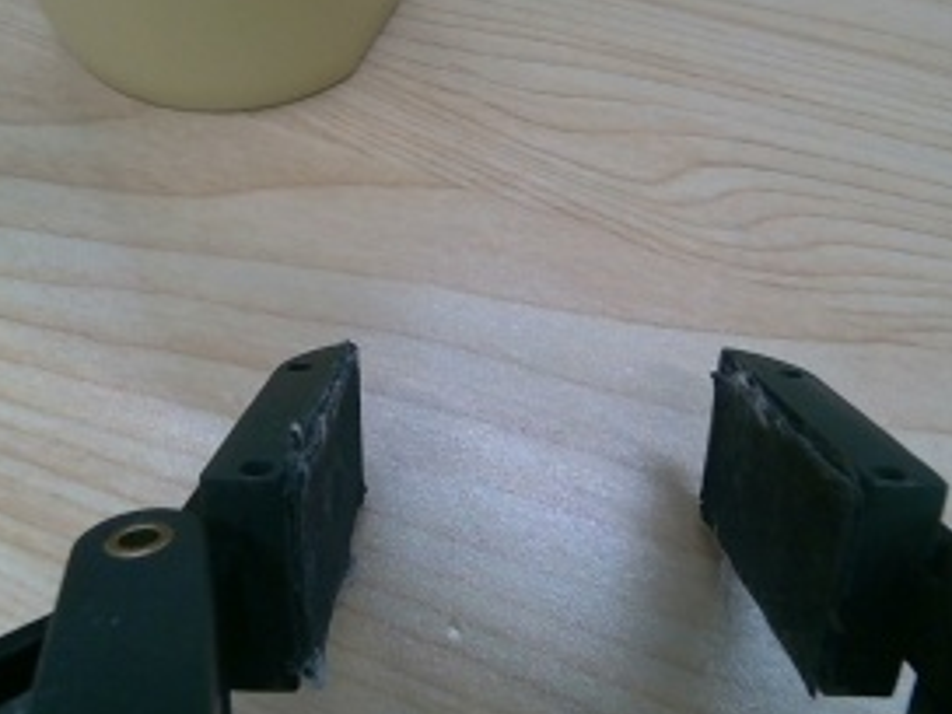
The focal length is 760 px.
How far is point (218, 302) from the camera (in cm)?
12.4
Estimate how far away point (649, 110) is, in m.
0.151
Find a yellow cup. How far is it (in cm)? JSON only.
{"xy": [211, 26], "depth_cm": 12.7}
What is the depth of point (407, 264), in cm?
12.9
